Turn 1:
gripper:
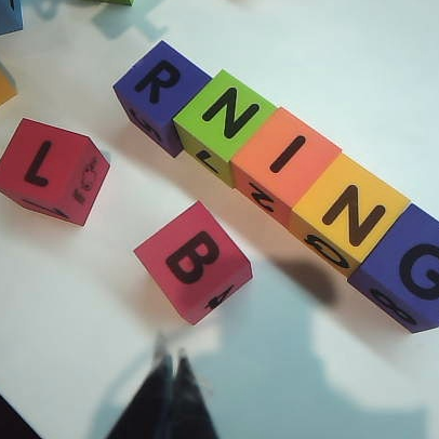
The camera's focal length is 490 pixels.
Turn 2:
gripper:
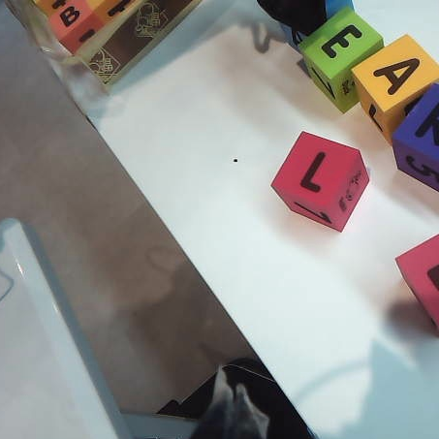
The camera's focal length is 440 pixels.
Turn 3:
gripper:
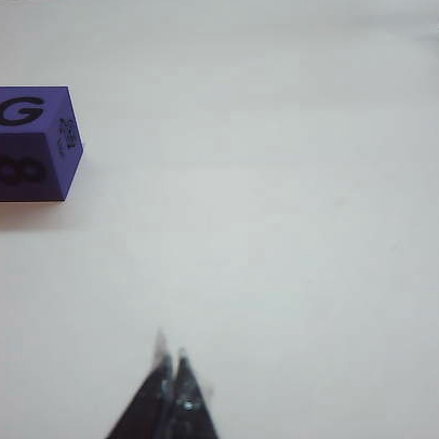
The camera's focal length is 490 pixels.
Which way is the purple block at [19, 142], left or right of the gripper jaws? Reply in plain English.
The purple block at [19, 142] lies to the gripper's left.

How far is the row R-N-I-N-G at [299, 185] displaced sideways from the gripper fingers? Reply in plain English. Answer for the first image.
The lateral move that lines the hand up with the row R-N-I-N-G at [299, 185] is 0.055 m to the right.

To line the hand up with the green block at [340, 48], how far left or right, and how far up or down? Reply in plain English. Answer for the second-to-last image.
In the wrist camera view, aligning the jaws with the green block at [340, 48] takes a move of 0.055 m to the right and 0.021 m up.

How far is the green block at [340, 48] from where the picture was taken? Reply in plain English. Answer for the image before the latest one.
The scene depth at the green block at [340, 48] is 0.354 m.

